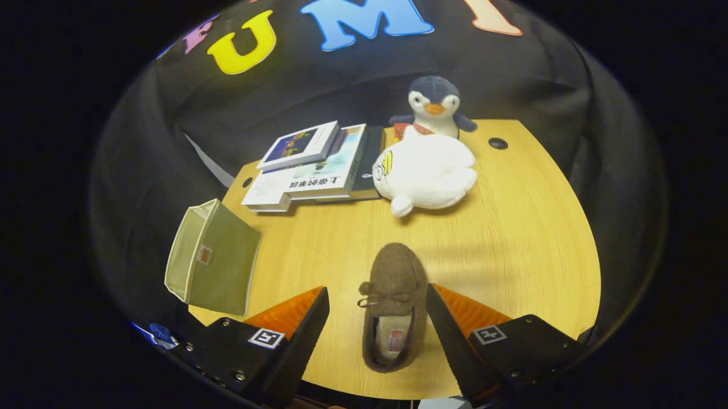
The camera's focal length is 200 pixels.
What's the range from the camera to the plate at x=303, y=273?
No plate in view.

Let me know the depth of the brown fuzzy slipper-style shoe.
22.0 centimetres.

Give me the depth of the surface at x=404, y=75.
46.5 centimetres.

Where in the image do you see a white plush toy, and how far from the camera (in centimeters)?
x=425, y=171, 30.0 centimetres

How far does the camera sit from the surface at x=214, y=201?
35.5 centimetres.

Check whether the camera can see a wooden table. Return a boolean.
True

